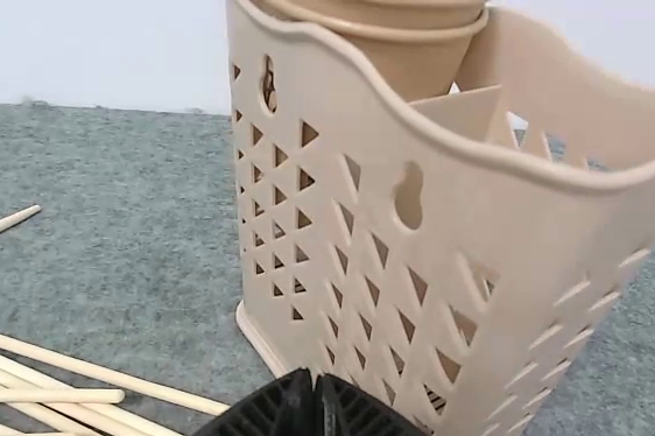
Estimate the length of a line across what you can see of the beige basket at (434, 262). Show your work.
True size ≈ 13.7 cm
Opposite edges: (235, 100), (614, 301)
Size in pixels = sqrt((614 - 235)^2 + (301 - 100)^2) = 429 px
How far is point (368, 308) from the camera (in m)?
0.158
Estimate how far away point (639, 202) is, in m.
0.104
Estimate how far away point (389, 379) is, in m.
0.163
